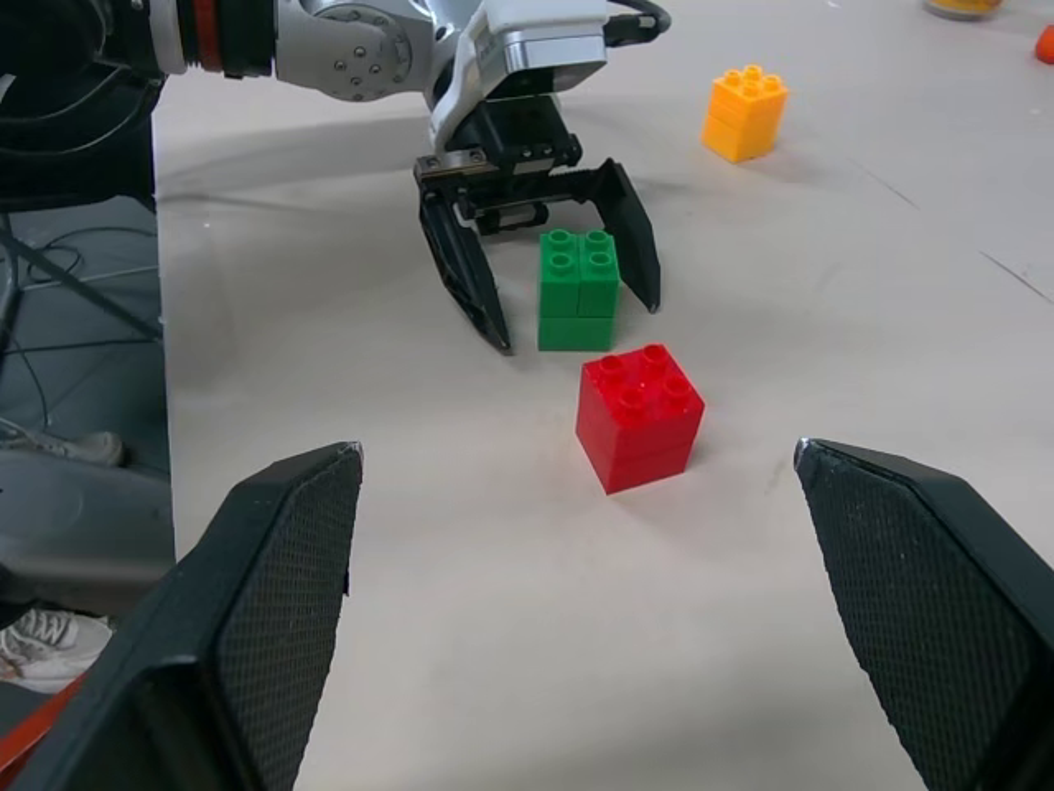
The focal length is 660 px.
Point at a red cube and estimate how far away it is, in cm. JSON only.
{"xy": [639, 414], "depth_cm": 20.9}
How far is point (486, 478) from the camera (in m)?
0.24
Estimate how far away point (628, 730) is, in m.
0.18
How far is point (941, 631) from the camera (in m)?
0.07
